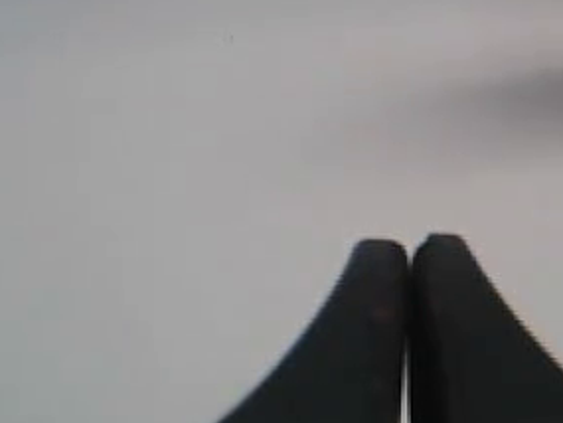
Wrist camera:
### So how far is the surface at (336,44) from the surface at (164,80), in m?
0.098 m.

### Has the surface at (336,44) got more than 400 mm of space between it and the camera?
Yes.

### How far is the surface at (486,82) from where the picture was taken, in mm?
496 mm.

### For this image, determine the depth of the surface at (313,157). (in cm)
47.0 cm.

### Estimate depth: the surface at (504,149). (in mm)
449 mm.

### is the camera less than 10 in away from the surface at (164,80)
No.

